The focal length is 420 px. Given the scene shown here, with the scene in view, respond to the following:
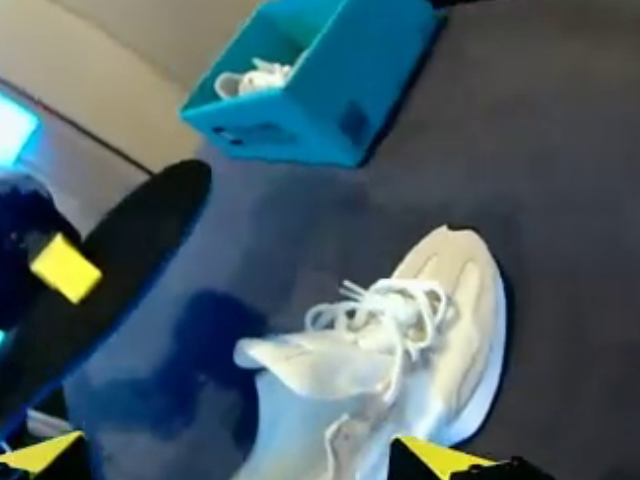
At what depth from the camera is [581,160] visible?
313 millimetres

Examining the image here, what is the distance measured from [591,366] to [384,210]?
0.881 ft

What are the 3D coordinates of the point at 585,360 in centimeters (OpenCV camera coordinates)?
(18.9, 7.4, 23.8)

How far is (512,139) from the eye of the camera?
0.377 metres

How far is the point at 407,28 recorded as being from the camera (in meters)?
0.523

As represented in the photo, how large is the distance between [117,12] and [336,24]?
2035 mm

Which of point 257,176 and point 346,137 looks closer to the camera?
point 346,137

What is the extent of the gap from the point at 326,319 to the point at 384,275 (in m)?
0.138

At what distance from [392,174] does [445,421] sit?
291 mm

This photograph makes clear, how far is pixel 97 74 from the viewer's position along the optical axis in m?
1.766

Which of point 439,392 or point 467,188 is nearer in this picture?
point 439,392

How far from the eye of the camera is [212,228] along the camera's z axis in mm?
692

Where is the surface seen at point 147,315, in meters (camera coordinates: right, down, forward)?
(-0.310, 0.133, 0.694)

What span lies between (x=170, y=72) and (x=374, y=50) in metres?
1.986

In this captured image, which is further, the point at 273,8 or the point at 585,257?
the point at 273,8

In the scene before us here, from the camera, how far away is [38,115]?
1498 mm

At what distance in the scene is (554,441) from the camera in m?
0.222

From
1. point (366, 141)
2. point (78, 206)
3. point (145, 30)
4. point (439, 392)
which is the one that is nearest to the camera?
point (439, 392)

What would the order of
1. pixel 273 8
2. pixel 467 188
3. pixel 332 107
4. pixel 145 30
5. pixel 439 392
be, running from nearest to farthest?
pixel 439 392 → pixel 467 188 → pixel 332 107 → pixel 273 8 → pixel 145 30

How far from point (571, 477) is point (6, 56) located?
2.208m

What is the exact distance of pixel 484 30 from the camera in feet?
1.596

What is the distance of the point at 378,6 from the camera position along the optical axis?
48.6 centimetres

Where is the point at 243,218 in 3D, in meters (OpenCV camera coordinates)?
(-0.117, -0.034, 0.637)
